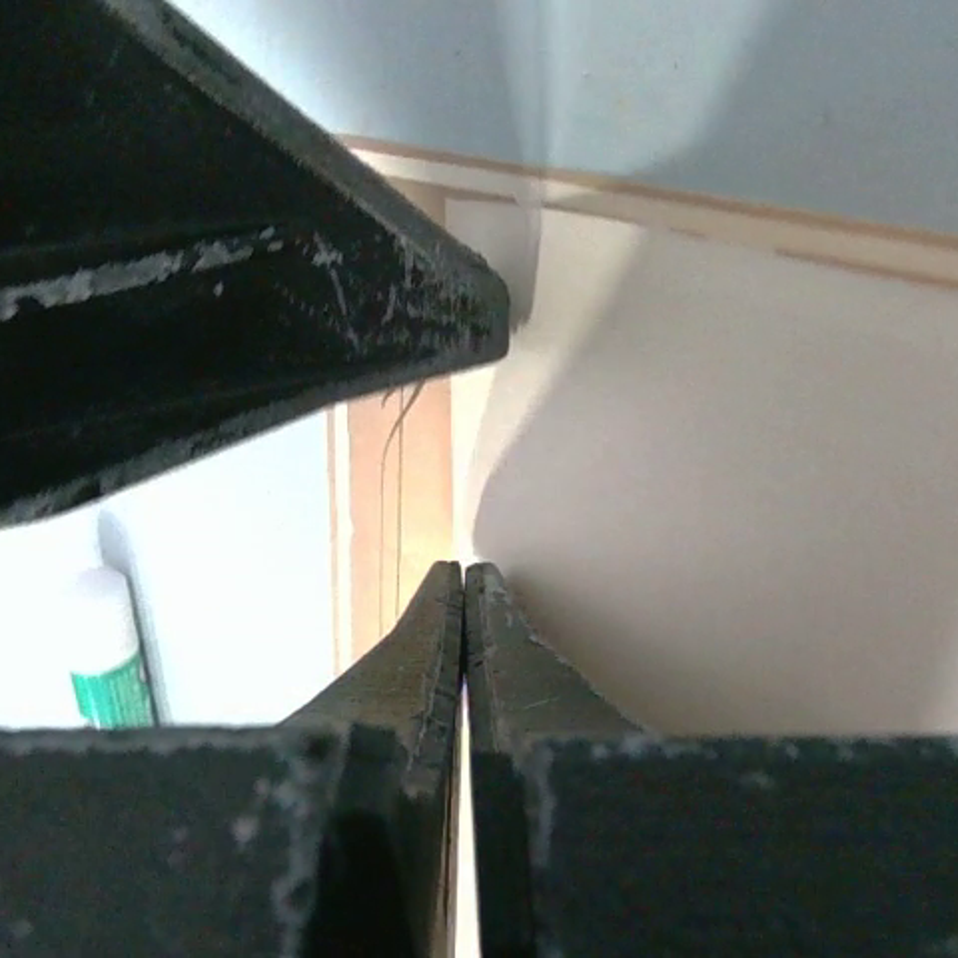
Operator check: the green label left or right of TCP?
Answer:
I'm going with left.
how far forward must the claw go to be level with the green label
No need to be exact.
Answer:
2 cm.
